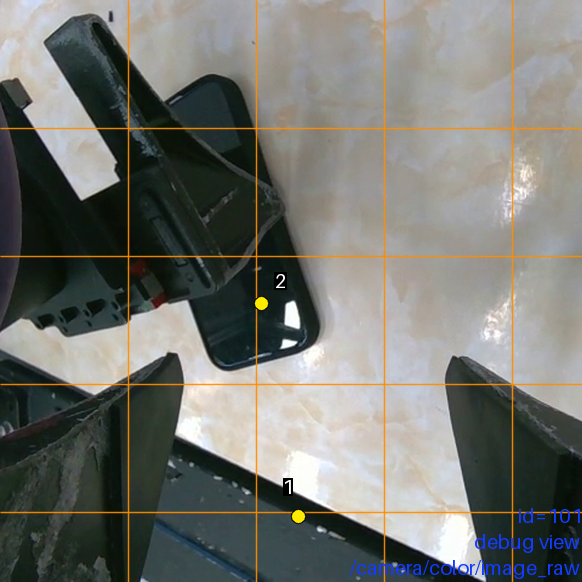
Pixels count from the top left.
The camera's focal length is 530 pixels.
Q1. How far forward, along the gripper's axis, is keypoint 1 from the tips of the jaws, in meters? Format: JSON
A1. {"result_m": 0.020}

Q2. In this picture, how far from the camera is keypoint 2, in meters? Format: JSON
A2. {"result_m": 0.279}

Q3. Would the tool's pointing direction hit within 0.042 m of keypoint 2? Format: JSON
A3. {"result": false}

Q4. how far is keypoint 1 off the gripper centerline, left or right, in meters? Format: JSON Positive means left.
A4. {"left_m": 0.013}

